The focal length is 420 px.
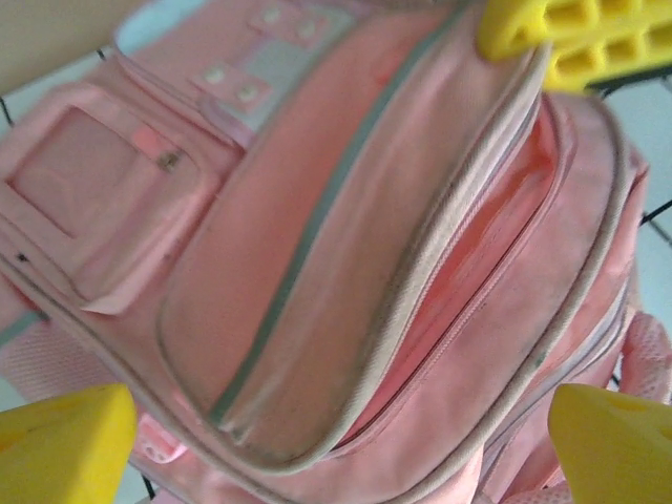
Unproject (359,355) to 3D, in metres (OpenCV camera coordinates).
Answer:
(0.009, 0.036, 0.147)

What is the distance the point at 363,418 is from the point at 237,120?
0.187m

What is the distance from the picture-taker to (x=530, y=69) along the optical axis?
0.443 ft

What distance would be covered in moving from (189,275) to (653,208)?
13.02 inches

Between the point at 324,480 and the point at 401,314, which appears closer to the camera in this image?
the point at 401,314

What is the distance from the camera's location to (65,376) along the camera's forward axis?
0.732 feet

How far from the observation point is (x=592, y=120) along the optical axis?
0.185 metres

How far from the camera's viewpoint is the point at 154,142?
0.865 ft

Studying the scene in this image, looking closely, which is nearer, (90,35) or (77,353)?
(77,353)

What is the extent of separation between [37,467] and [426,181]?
0.414ft

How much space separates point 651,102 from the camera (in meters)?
0.337

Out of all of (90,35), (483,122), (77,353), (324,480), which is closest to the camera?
(483,122)

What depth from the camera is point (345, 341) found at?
152 mm

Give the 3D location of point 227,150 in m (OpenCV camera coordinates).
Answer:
(-0.065, -0.063, 0.253)

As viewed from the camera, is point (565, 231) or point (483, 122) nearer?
point (483, 122)

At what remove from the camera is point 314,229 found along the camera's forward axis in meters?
0.169

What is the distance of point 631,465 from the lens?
0.223 ft

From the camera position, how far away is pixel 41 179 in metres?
0.265

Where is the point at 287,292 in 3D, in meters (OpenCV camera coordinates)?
(-0.019, 0.016, 0.172)

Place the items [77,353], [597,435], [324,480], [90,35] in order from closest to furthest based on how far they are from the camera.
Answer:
[597,435] → [324,480] → [77,353] → [90,35]

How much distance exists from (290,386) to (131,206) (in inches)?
6.18

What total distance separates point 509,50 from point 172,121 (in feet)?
0.691

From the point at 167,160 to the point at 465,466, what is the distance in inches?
9.08
